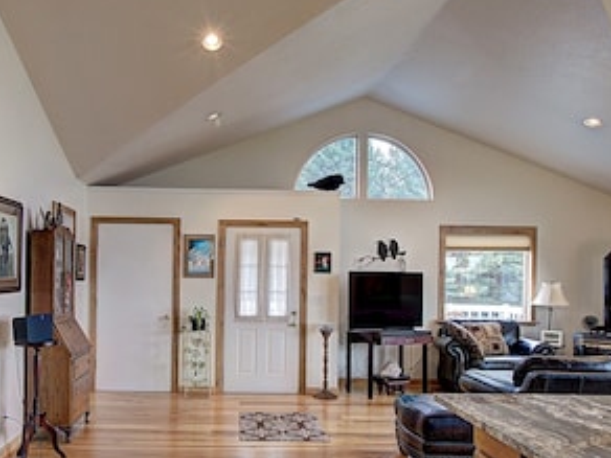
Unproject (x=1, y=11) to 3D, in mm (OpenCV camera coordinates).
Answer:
(-2136, -1508, 4025)

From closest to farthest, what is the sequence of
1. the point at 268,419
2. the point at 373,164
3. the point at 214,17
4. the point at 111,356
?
the point at 214,17, the point at 268,419, the point at 111,356, the point at 373,164

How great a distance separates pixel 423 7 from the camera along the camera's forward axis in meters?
5.24

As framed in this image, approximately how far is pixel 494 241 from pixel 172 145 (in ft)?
15.2

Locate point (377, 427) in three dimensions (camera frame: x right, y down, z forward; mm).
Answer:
(659, 1886, 5468)

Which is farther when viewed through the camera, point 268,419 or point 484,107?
point 484,107

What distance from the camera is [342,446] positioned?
4791mm

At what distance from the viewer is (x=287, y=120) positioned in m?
7.69

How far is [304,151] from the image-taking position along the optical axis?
8011mm

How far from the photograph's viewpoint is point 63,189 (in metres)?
5.81

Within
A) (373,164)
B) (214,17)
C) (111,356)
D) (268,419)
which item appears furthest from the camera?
(373,164)

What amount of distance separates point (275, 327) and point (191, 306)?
1054 millimetres

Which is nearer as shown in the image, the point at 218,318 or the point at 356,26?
the point at 356,26

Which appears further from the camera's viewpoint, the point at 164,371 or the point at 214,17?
the point at 164,371

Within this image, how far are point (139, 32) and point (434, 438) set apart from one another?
355cm

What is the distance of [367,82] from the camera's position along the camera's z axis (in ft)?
24.0

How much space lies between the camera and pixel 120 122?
5237 mm

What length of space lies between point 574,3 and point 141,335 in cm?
533

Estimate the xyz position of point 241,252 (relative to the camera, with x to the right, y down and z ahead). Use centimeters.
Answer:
(-81, 30, 710)

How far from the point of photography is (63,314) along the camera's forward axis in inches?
203

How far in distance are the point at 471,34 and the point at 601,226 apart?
4.16 metres

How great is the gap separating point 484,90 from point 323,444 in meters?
4.25

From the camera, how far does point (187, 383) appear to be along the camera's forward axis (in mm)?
6764
